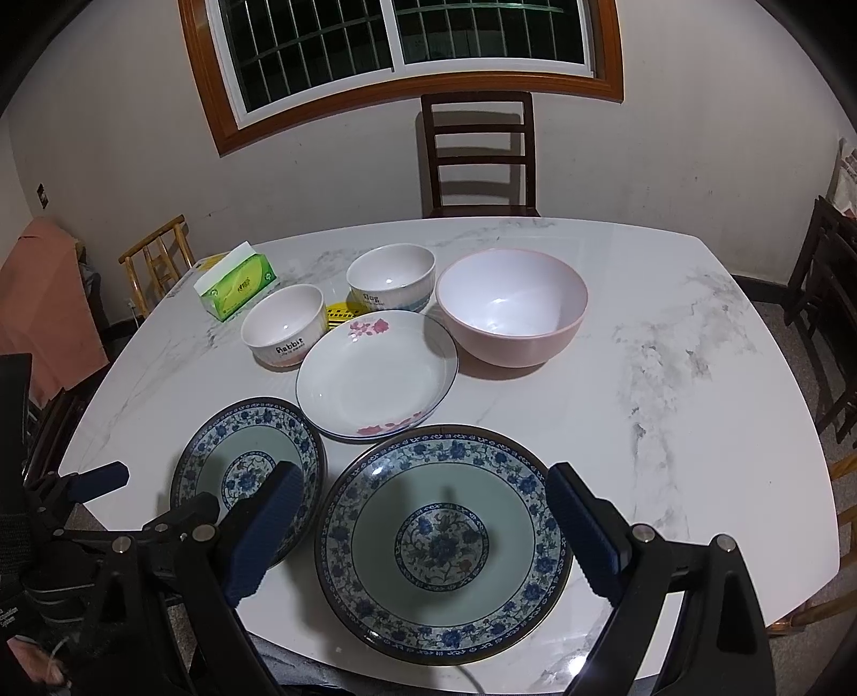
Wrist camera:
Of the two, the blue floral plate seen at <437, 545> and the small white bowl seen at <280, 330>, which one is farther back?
the small white bowl

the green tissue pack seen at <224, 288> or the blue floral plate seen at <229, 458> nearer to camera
the blue floral plate

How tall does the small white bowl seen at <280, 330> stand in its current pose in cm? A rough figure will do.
6 centimetres

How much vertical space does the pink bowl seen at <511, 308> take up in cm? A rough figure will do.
8 centimetres

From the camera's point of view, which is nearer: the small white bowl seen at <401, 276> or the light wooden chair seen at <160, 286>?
the small white bowl

